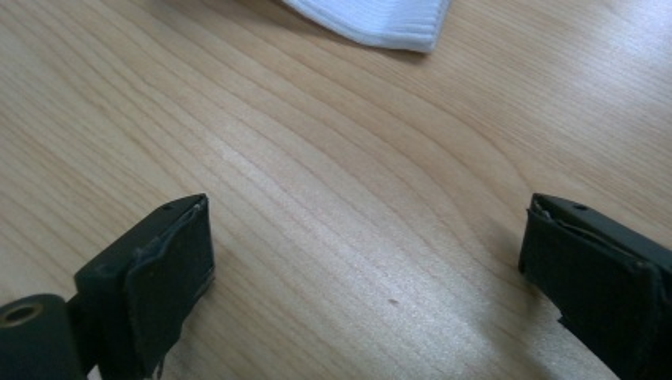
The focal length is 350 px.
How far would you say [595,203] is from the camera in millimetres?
108

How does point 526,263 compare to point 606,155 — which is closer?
point 526,263

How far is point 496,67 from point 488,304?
9.2cm

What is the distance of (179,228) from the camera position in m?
0.071

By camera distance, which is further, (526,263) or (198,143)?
(198,143)

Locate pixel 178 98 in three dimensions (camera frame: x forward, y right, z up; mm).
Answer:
(129, -59, 34)

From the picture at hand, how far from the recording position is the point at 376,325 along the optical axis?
9.2 centimetres

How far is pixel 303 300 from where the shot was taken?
0.313 ft

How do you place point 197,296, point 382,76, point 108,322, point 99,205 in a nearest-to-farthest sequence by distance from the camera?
point 108,322
point 197,296
point 99,205
point 382,76

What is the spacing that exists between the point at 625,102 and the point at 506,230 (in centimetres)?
7.5

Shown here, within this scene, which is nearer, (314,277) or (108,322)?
(108,322)

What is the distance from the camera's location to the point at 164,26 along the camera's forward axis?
14.8cm

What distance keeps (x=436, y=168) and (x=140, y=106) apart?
0.359 feet

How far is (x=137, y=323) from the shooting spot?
0.058 metres

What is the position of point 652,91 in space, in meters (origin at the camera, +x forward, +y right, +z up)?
(0.129, 0.119, 0.037)

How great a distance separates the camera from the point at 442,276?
0.098 metres

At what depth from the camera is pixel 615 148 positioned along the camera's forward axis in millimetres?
117

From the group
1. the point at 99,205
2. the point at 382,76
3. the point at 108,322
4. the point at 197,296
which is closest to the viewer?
the point at 108,322

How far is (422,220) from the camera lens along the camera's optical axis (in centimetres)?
10.6

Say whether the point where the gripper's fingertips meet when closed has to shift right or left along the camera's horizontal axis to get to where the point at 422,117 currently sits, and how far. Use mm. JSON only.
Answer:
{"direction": "right", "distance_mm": 22}

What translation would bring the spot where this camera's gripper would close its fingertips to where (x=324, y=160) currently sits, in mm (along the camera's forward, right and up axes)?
(3, -13, 16)

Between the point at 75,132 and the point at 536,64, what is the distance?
0.576ft

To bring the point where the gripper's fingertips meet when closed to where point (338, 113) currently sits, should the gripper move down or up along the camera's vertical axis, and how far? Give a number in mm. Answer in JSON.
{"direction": "up", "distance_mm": 34}

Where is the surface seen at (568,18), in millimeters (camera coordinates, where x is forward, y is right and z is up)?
(148, 101, 74)

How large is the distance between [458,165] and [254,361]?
0.085 meters

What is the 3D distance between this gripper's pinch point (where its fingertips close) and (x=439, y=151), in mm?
33

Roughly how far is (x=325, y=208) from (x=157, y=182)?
56 mm
